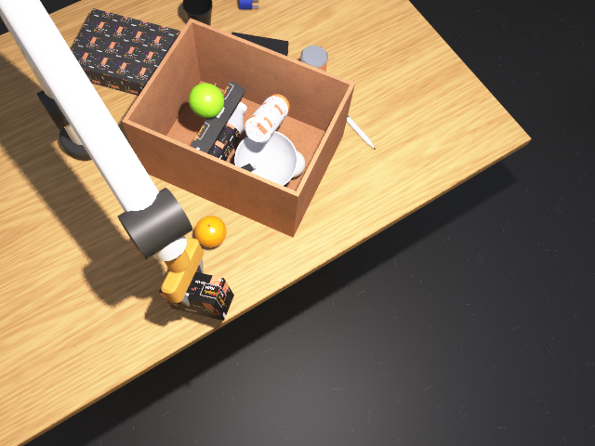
Depth of the jar near [267, 118] from the viewer?
=> That's 4.4 feet.
Depth of the box near [121, 50] from the viewer?
=> That's 5.1 feet.
Depth of the bowl near [270, 157] from the viewer?
=> That's 4.7 feet.
Depth of the surface at [194, 168] from the viewer?
=> That's 4.4 feet.
